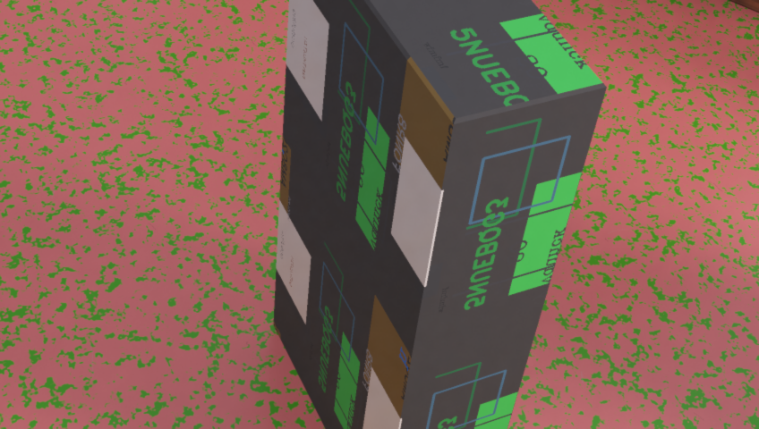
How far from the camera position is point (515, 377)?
1.152 ft

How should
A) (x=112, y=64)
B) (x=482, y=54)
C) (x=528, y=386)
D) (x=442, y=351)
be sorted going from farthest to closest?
(x=112, y=64)
(x=528, y=386)
(x=442, y=351)
(x=482, y=54)

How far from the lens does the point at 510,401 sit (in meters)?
0.360

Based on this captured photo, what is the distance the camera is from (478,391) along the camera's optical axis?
0.347m

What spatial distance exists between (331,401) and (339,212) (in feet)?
0.266

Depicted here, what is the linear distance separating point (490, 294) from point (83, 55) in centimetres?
28.6

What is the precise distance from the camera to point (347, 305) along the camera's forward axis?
1.172 ft

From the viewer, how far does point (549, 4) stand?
1.954ft

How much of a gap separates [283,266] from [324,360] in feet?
0.121

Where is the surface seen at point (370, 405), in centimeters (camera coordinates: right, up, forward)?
(-0.2, -5.6, 36.0)

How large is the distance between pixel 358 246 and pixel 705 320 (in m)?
0.182

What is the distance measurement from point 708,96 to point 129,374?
0.293 m

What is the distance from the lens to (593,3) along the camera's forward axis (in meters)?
0.600

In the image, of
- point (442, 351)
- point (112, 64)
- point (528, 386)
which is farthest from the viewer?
point (112, 64)

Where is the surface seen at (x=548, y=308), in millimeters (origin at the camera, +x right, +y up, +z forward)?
(63, -35, 459)

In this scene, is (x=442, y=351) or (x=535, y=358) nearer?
(x=442, y=351)

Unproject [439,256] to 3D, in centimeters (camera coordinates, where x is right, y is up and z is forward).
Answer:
(1.4, -1.0, 29.4)

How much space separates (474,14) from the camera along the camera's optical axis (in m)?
0.289

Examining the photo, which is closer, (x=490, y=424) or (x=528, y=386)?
(x=490, y=424)

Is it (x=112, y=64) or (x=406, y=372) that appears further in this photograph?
(x=112, y=64)

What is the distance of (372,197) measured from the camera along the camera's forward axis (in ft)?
1.040

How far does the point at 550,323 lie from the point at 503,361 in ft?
0.380

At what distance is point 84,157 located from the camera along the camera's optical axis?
49.2 centimetres
